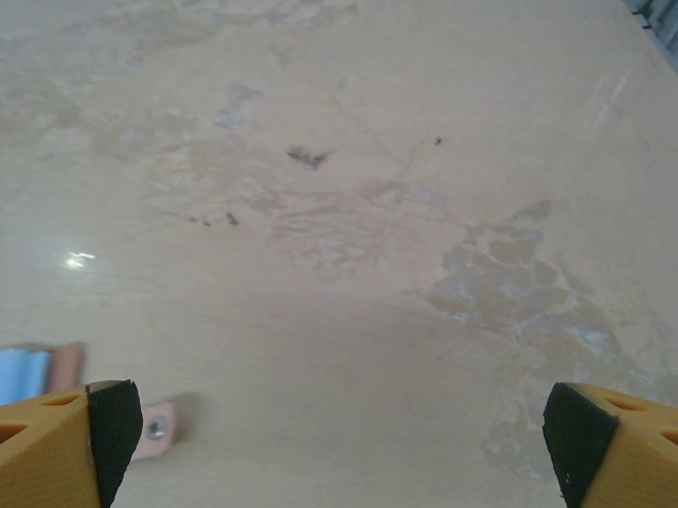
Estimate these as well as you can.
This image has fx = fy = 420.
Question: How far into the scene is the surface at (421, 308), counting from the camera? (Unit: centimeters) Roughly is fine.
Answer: 24 cm.

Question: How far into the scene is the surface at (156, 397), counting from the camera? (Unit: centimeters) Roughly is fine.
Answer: 21 cm.

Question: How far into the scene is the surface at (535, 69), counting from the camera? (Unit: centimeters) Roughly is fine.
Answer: 37 cm.

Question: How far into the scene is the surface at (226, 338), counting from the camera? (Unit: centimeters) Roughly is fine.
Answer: 23 cm.

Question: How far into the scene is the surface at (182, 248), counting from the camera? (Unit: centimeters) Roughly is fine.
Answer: 26 cm.

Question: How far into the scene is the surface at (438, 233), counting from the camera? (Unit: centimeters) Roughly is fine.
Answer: 27 cm.

